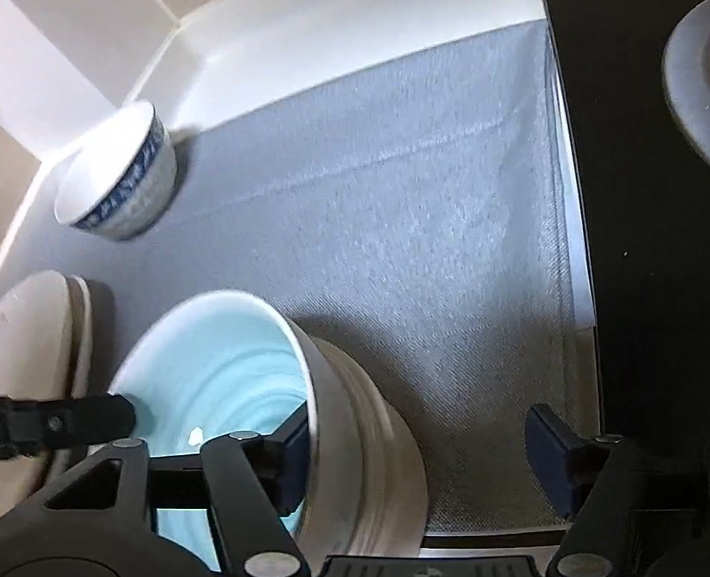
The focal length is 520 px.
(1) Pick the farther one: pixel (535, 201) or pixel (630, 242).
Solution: Pixel (535, 201)
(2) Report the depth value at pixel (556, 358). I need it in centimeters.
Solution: 19.6 cm
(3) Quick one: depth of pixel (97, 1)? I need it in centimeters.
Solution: 42.3 cm
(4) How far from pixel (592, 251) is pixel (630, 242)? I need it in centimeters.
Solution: 1.7 cm
